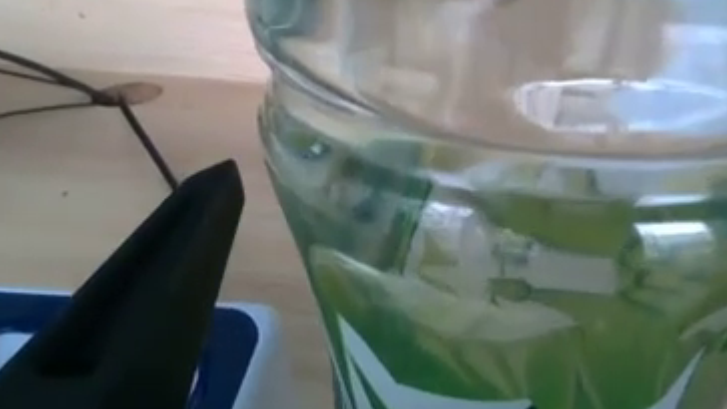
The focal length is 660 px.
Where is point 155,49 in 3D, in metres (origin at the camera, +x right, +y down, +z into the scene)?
(-0.151, -0.114, 0.510)

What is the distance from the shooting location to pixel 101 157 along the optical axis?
407 millimetres

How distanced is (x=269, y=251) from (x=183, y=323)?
22.0 centimetres

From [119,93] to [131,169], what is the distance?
0.12 metres

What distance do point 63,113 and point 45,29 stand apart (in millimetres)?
102

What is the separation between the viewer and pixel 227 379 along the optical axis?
15.6 centimetres

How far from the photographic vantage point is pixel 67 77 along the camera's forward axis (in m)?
0.52

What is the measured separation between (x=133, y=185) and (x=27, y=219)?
51mm

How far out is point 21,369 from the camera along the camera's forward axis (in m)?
0.08

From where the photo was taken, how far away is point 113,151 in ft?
1.36

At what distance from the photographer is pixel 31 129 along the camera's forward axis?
1.477 feet

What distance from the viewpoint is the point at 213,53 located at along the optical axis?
1.633ft

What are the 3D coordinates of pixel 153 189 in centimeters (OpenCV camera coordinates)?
(-11.1, -0.8, 37.2)

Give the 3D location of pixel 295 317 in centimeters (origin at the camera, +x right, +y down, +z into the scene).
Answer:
(-2.7, 4.6, 27.5)

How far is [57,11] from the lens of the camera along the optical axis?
51.7 cm

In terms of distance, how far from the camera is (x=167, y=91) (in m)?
0.49
